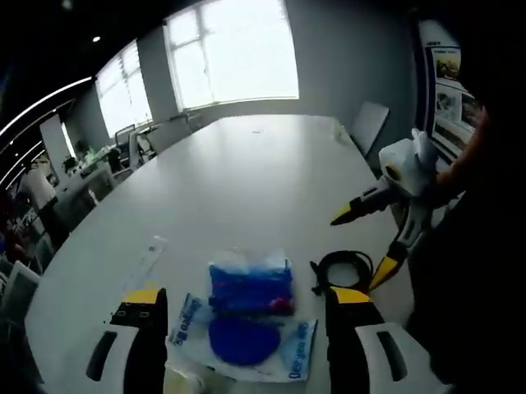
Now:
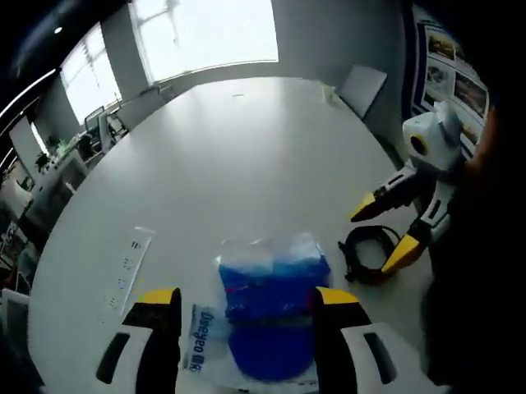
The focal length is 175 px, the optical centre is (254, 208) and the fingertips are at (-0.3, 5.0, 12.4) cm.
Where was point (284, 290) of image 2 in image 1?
[255, 289]
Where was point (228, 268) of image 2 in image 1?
[218, 268]
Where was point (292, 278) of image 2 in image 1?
[261, 280]
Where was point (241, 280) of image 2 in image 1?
[226, 278]
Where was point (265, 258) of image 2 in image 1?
[242, 263]
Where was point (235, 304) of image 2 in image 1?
[217, 295]
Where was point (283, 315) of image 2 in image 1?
[252, 310]
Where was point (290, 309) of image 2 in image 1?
[258, 306]
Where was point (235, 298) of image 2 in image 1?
[219, 291]
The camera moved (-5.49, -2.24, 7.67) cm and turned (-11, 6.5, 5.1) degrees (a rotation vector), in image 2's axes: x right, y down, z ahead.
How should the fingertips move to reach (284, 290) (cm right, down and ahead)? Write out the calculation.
Same point in image 1: (255, 289)
Lens distortion: small
Corrected for the turn = (255, 289) rotated by (11, -6.5, -5.1) degrees = (241, 252)
Parallax in x = 241 − 284 = -43 px
Pixels from centre = 241 − 254 = -13 px
Depth = (focal length × move right − pixels from centre × move ahead) ÷ parallax = (175 × (-5.49) − (-13) × 7.67) ÷ (-43) = (-960.75 − (-99.71)) ÷ (-43) = -861.04 ÷ (-43) = 20.0 cm
Right of the camera ≈ 3.8 cm
Down from the camera ≈ 10.2 cm
Offset = (right, down, depth) − fingertips = (3.8, 10.2, 20.0) − (-0.3, 5.0, 12.4) = (4.1, 5.2, 7.6) cm
Would the fingertips close on that exact spot? no
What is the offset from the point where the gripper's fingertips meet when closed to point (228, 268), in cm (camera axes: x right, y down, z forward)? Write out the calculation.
Same point in image 1: (218, 268)
Lens distortion: small
Corrected for the turn = (218, 268) rotated by (11, -6.5, -5.1) degrees = (203, 237)
Parallax in y = 237 − 268 = -31 px
Pixels from centre = 237 − 208 = 29 px
Depth = (focal length × move down − pixels from centre × move ahead) ÷ parallax = (175 × (-2.24) − 29 × 7.67) ÷ (-31) = (-392 − 222.43) ÷ (-31) = -614.43 ÷ (-31) = 19.8 cm
Right of the camera ≈ -3.1 cm
Down from the camera ≈ 7.2 cm
Offset = (right, down, depth) − fingertips = (-3.1, 7.2, 19.8) − (-0.3, 5.0, 12.4) = (-2.8, 2.2, 7.4) cm
Would the fingertips close on that exact spot? no
